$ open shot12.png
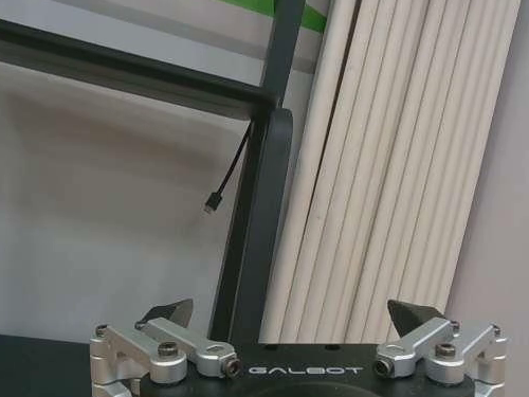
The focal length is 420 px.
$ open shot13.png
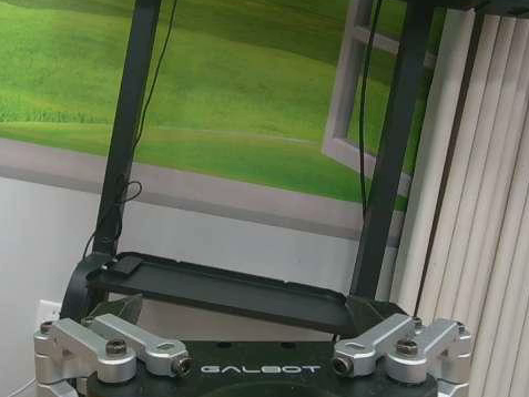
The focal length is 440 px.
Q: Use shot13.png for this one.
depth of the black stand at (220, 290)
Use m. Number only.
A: 0.756
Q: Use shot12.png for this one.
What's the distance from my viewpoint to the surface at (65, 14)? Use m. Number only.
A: 0.735
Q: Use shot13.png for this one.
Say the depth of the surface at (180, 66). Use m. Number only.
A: 0.932
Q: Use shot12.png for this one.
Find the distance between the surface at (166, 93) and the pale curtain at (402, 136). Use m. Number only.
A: 0.428
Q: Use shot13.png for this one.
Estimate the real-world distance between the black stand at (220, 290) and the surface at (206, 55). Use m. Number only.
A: 0.508
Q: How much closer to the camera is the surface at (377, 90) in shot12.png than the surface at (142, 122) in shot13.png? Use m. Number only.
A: 0.180
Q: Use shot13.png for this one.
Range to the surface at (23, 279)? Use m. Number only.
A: 0.915
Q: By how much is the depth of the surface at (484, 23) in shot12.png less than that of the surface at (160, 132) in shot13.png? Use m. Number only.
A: 0.169
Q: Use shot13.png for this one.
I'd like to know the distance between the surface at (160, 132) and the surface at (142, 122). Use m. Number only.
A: 0.043
